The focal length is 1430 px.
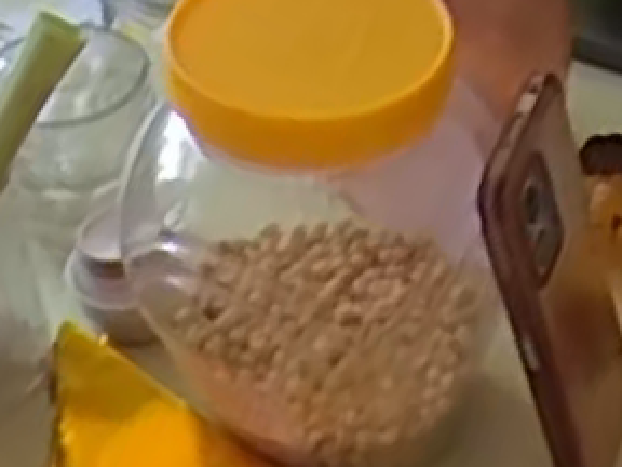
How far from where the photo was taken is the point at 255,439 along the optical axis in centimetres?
54.5

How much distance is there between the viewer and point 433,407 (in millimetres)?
545

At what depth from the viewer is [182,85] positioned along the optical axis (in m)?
0.456

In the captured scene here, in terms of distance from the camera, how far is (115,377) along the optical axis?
606 mm

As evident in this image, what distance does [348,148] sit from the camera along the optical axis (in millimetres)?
447

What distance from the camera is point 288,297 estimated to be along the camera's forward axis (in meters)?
0.568

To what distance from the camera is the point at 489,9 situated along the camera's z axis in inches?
23.92

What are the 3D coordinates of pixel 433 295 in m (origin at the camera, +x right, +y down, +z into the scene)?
(0.049, 0.025, 0.578)

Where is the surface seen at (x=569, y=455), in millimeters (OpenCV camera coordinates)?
(96, 82, 527)

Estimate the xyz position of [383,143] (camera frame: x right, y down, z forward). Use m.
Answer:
(0.023, -0.028, 0.451)

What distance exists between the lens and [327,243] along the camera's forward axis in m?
0.610

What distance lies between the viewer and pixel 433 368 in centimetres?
55.8
